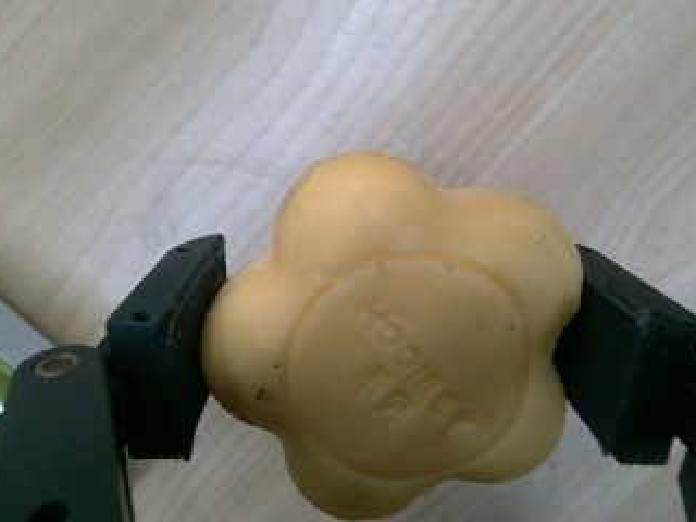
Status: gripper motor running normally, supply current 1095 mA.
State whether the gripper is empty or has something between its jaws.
The gripper has something between its jaws.
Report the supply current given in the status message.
1095 mA
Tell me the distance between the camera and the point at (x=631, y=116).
By my estimate, the point at (x=631, y=116) is 13.5 centimetres from the camera.
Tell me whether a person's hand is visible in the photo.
No, no hand is visible.
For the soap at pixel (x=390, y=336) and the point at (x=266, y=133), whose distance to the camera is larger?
Out of the soap at pixel (x=390, y=336) and the point at (x=266, y=133), the one further from the camera is the point at (x=266, y=133).
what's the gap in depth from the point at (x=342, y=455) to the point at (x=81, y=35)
With the point at (x=342, y=455) set to zero depth, the point at (x=81, y=35) sits at 6.3 centimetres.
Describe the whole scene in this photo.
A yellow, flower-shaped object with rounded lobes and raised lettering in a central circle sits between two dark gripper jaws. Behind it is a pale surface with a wood-grain pattern. Part of a grey and green item shows at the left edge.
